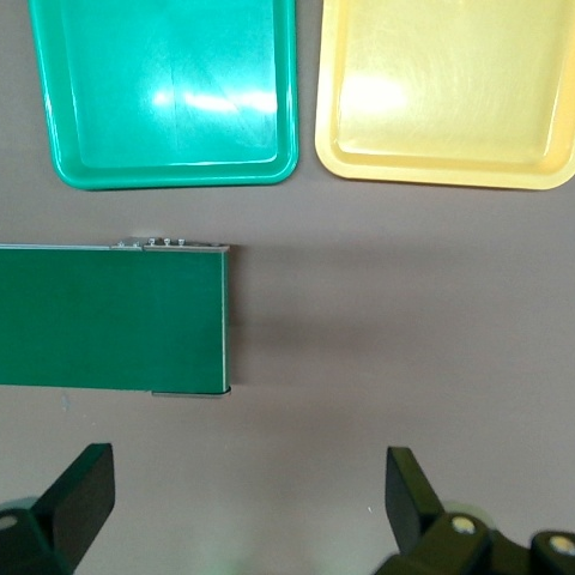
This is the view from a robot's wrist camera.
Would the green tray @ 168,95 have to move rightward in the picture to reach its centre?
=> yes
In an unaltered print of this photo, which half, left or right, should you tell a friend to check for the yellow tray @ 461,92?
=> right
